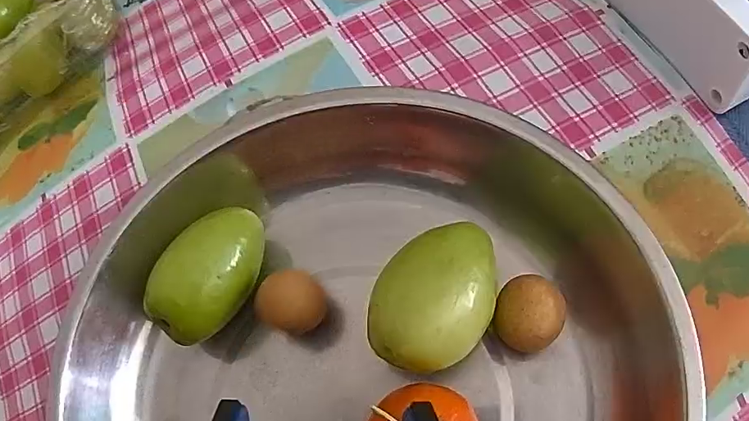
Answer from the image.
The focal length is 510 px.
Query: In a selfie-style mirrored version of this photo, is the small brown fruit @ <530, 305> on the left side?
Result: yes
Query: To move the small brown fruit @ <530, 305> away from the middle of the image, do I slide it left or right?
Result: right
